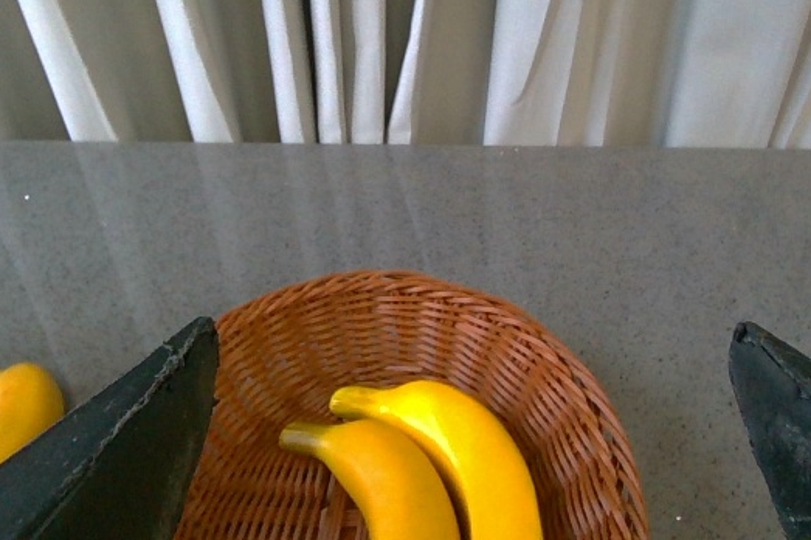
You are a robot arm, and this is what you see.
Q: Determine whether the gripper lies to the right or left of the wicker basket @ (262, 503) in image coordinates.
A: Right
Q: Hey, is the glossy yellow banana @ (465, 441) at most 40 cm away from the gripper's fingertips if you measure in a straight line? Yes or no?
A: Yes
